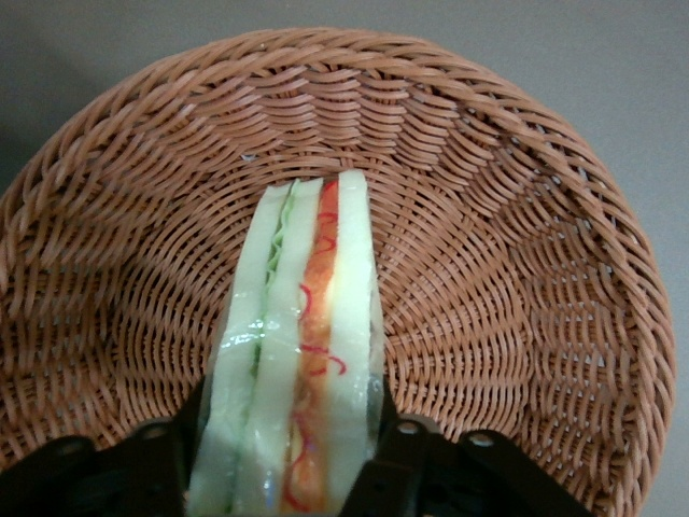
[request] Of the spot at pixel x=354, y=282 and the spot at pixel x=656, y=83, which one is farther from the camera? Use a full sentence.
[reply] In terms of distance to the camera, between the spot at pixel x=656, y=83 and the spot at pixel x=354, y=282 the larger belongs to the spot at pixel x=656, y=83.
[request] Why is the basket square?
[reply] The basket isn't square; it has a rounded shape.
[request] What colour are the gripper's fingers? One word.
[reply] Black
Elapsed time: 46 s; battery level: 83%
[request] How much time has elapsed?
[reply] The elapsed time is 46 s.
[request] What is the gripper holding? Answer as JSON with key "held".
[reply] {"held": "wrapped sandwich"}
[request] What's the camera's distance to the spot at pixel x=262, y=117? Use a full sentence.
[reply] The range from the camera to the spot at pixel x=262, y=117 is 17.6 cm.
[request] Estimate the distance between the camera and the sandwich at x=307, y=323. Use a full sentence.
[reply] The sandwich at x=307, y=323 appears at a camera distance of 14.3 cm.
